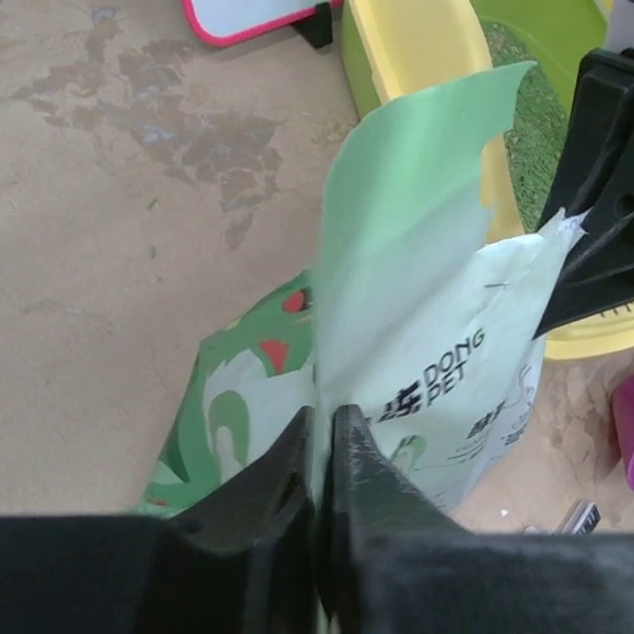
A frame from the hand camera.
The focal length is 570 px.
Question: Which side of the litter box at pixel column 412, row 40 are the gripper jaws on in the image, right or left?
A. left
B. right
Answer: A.

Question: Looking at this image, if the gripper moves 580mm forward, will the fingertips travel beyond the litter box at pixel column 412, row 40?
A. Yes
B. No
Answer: A.

